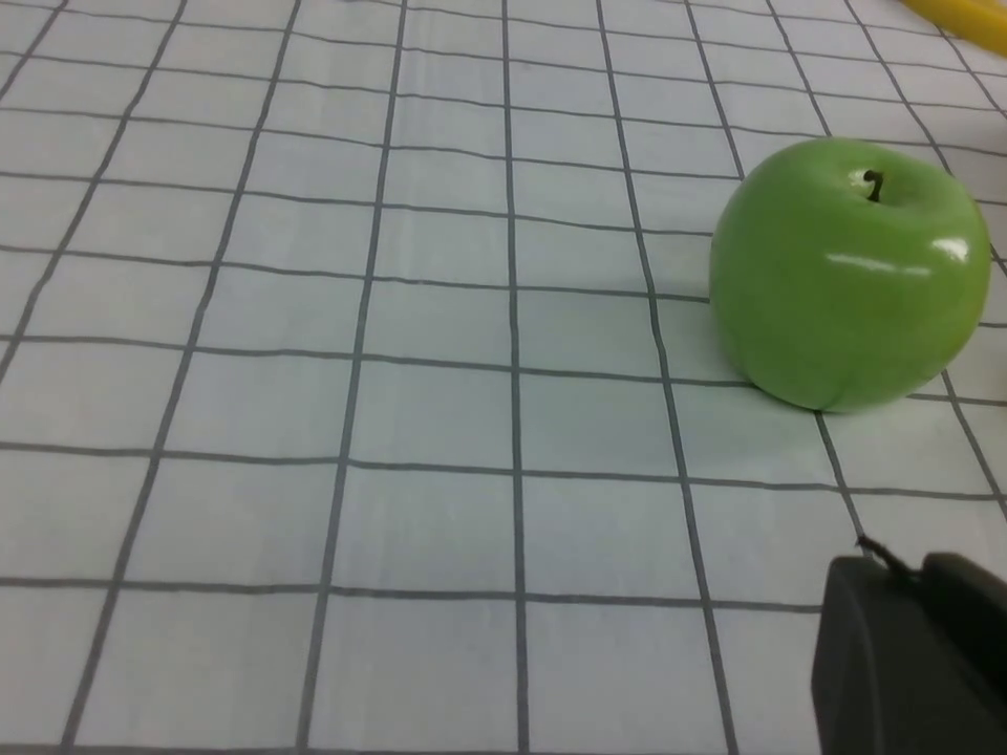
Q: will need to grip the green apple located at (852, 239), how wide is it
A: 76 mm.
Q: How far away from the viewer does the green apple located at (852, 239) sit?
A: 250 mm.
